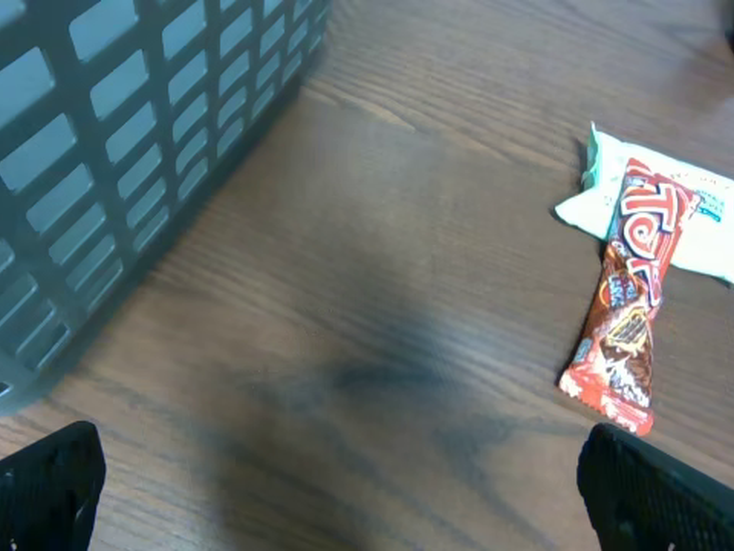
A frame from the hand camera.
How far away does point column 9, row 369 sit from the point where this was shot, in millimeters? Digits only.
188
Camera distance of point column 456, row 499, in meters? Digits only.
0.250
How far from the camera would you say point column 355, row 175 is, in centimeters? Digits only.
33.9
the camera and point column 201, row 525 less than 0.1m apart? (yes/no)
No.
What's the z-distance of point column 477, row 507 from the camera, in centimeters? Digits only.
25.0
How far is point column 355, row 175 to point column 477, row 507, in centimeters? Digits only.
21.4
